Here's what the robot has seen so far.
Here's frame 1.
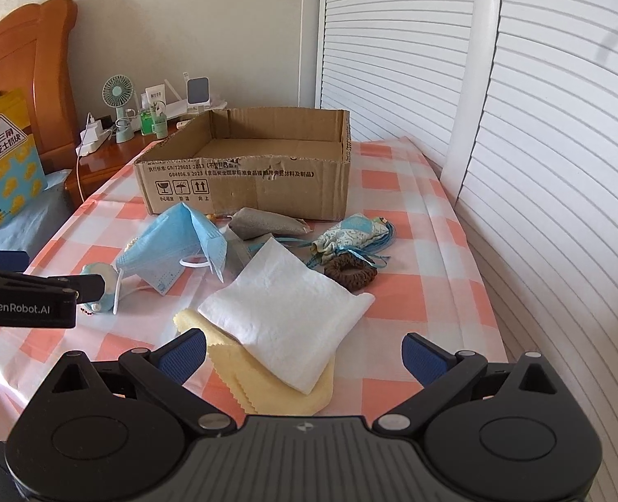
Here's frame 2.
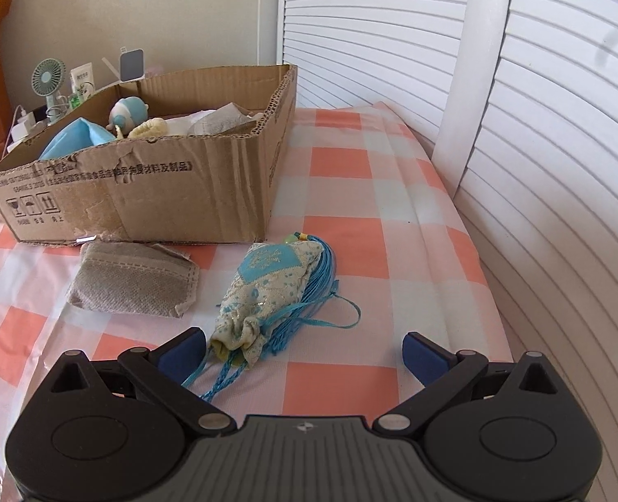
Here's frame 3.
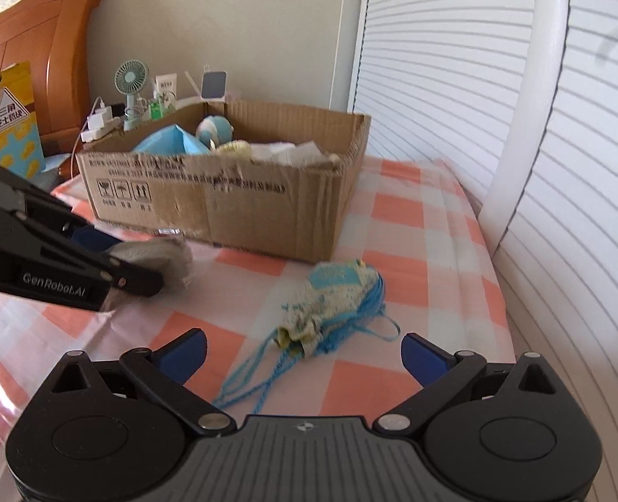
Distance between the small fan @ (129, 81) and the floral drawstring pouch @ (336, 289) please around 823 mm
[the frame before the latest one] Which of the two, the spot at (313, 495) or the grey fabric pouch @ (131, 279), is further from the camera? the grey fabric pouch @ (131, 279)
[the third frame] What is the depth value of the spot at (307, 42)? around 803 mm
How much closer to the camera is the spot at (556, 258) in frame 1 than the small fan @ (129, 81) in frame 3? 348 mm
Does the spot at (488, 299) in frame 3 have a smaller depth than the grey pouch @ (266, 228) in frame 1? yes
